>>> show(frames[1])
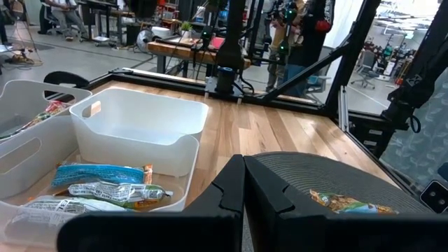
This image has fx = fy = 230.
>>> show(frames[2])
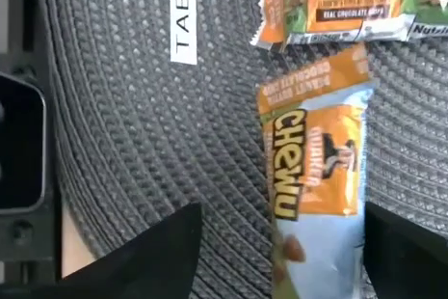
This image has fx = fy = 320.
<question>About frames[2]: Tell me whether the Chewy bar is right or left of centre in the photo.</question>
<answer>right</answer>
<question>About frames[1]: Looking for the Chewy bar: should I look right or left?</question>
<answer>left</answer>
